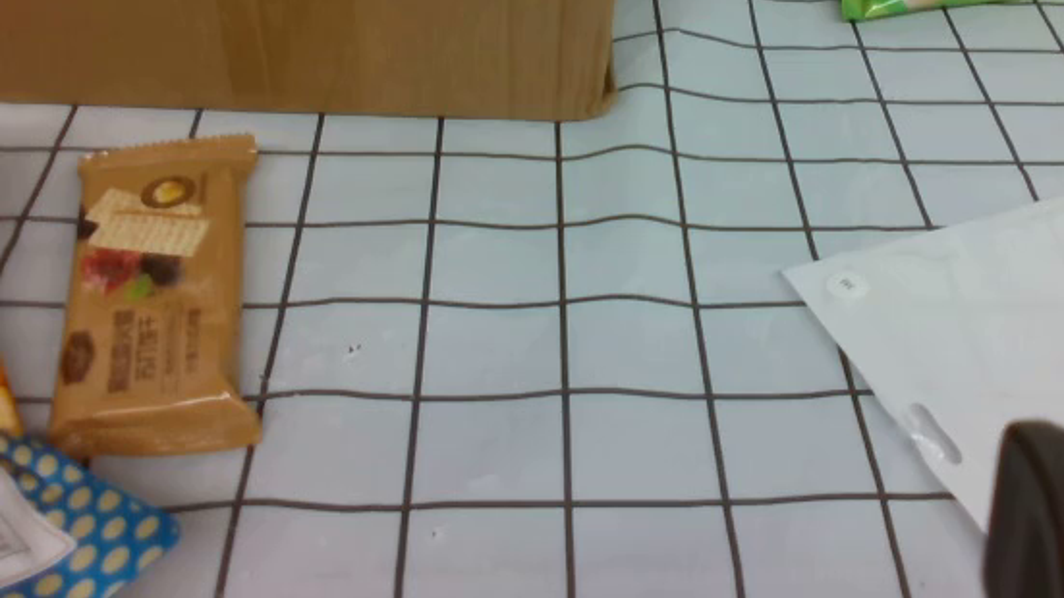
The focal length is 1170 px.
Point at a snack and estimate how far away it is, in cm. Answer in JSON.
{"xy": [147, 357], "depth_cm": 36.1}
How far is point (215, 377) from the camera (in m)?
0.357
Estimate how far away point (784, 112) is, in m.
0.503
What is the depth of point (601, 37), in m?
0.456
